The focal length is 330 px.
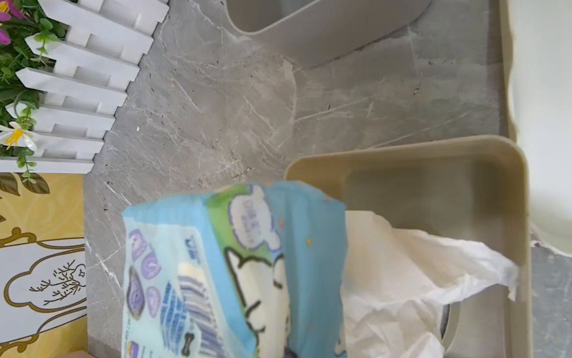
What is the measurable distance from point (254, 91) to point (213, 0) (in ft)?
0.343

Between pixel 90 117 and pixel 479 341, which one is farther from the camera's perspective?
pixel 90 117

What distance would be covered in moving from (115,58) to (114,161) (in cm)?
12.4

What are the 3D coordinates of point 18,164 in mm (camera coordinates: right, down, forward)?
(-294, -14, 341)

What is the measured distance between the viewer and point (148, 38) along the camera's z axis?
37.7cm

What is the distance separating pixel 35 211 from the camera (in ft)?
1.467

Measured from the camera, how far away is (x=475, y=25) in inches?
9.19

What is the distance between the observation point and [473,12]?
234 millimetres

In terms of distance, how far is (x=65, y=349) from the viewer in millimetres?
476

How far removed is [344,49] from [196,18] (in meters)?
0.180

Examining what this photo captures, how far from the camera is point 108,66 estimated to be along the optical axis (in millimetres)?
366

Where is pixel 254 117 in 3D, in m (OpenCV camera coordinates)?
(-0.031, -0.054, 0.318)

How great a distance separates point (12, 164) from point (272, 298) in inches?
16.60

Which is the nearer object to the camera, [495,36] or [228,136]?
[495,36]

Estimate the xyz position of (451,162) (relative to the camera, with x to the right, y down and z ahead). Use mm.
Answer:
(112, -9, 238)

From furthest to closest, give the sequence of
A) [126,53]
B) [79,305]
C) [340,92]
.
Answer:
1. [79,305]
2. [126,53]
3. [340,92]

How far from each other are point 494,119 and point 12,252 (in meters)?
0.564

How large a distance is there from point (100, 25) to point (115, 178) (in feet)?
0.583

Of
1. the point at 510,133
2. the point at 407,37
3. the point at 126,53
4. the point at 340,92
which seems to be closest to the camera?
the point at 510,133

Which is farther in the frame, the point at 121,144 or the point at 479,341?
the point at 121,144

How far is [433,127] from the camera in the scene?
24.5 cm

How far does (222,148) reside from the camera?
13.23 inches

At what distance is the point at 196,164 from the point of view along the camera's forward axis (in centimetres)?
35.4
